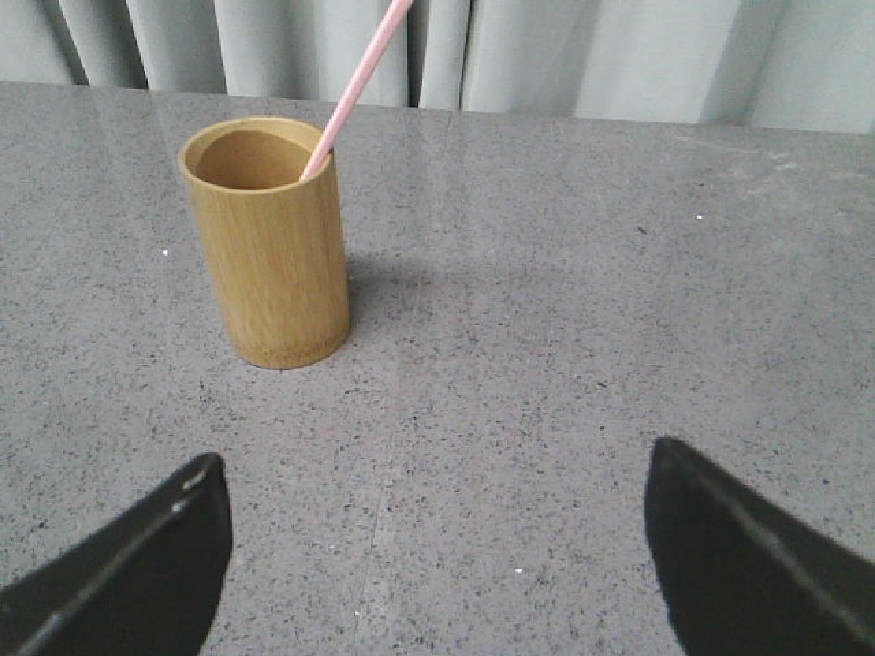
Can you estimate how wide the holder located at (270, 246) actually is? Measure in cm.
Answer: Somewhere near 7.7 cm.
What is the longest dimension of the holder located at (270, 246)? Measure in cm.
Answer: close to 14.8 cm
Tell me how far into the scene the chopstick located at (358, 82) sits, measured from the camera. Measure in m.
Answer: It's about 0.332 m away.
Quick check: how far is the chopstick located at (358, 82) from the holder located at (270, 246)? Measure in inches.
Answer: Approximately 3.7 in.
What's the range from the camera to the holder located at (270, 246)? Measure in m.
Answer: 0.350 m.
